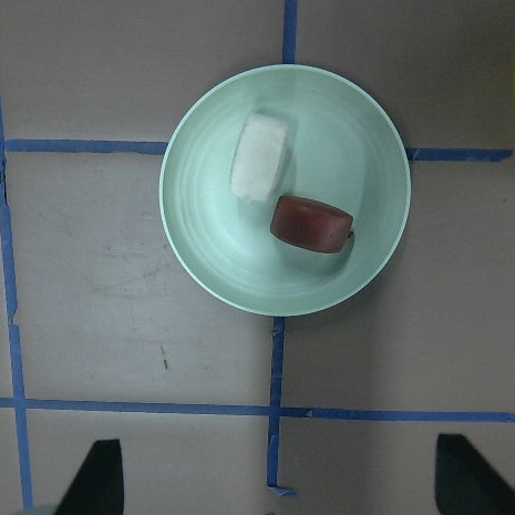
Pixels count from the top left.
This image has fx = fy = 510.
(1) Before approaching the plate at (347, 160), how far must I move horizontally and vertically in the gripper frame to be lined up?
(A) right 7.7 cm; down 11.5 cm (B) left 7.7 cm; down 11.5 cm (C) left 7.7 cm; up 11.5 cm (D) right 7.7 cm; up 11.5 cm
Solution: D
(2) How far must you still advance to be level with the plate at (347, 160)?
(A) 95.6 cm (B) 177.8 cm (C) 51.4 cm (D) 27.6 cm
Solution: D
